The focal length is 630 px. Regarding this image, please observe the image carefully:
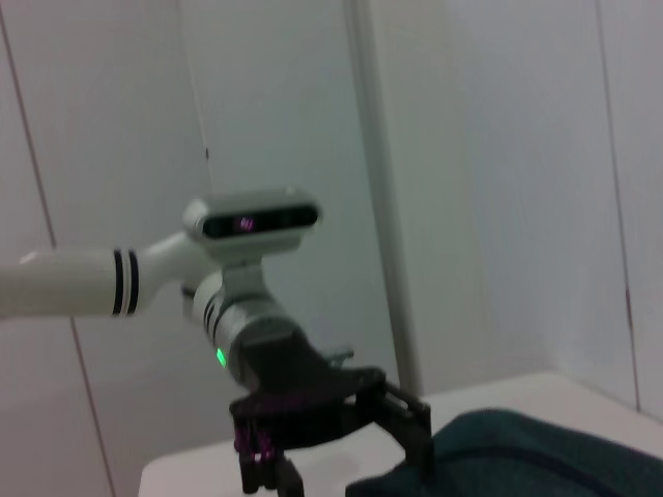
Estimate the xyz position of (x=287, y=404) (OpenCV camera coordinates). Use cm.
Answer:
(-3.2, 9.5, 38.8)

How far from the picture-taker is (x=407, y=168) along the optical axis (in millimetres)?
1244

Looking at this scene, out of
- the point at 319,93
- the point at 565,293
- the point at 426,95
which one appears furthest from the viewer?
the point at 319,93

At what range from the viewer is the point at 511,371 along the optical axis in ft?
3.295

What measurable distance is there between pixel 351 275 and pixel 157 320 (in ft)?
1.419

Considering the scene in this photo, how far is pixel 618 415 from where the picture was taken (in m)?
0.734

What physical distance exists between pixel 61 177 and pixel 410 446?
1.078 metres

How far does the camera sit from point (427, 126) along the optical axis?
1.115 meters

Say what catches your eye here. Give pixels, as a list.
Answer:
- bag (517, 455)

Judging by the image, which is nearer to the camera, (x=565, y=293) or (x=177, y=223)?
(x=565, y=293)

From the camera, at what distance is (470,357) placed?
3.713ft

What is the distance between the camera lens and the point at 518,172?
0.863 meters

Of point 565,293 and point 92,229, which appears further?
point 92,229

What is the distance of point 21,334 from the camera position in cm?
135.6

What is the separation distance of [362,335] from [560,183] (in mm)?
728

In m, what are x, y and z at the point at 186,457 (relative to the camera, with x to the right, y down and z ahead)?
(-0.191, 0.261, 0.797)

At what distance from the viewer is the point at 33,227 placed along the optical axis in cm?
123.6

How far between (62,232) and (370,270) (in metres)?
0.637
